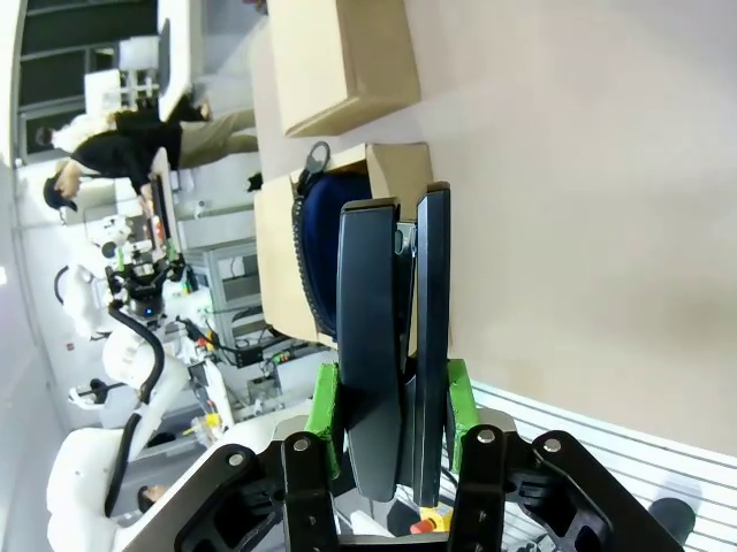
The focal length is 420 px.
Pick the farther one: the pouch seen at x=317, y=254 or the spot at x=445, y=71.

the pouch seen at x=317, y=254

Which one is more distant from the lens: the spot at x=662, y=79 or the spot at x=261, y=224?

the spot at x=261, y=224

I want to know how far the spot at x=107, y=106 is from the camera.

393.7 cm

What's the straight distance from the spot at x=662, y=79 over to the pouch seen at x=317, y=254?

40.1 cm

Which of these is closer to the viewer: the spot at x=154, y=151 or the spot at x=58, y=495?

the spot at x=58, y=495

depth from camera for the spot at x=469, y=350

47.3 cm

